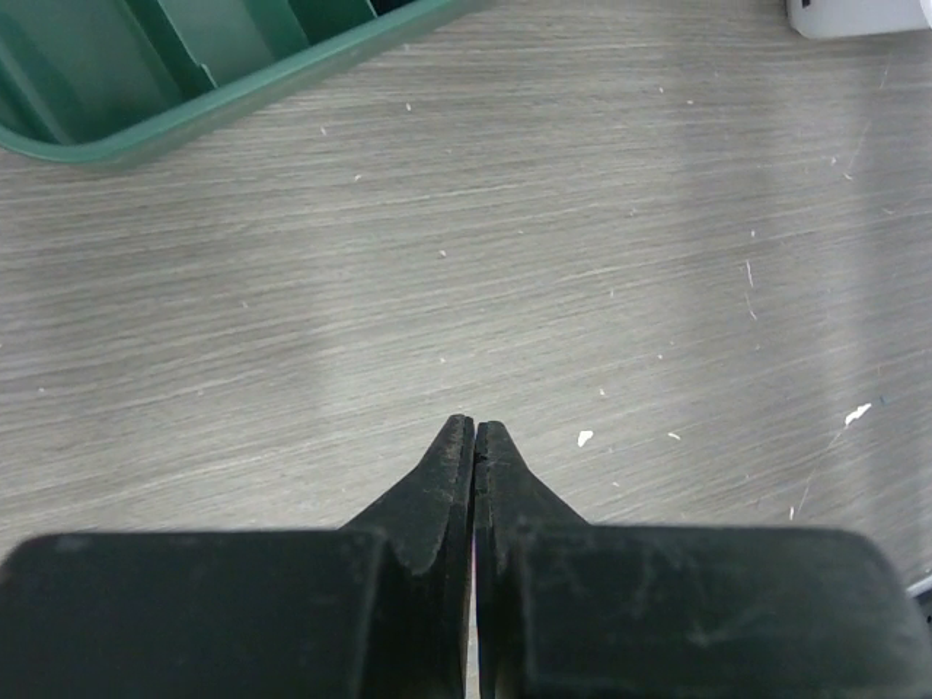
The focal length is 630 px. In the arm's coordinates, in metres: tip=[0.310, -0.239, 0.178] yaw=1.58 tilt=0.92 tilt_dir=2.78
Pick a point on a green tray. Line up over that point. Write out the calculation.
Green tray: at (89, 80)
Going straight down, the gripper lands at: (331, 379)
Error right in the image ≈ -0.094 m
Error up in the image ≈ 0.120 m
Image right, in the arm's axes = (cos(yaw), sin(yaw)) = (cos(1.58), sin(1.58)) = (-0.009, 1.000)
Image up, in the arm's axes = (-sin(yaw), cos(yaw)) = (-1.000, -0.009)
Move = error right × image right + error up × image up = -0.094 × (-0.009, 1.000) + 0.120 × (-1.000, -0.009) = (-0.119, -0.095) m
New position = tip + move = (0.310, -0.239) + (-0.119, -0.095) = (0.191, -0.334) m
Distance to move = √((-0.119)² + (-0.095)²) = 0.152 m
Lined up before moving (within 0.02 m)? 0.152 ≥ 0.02, so no
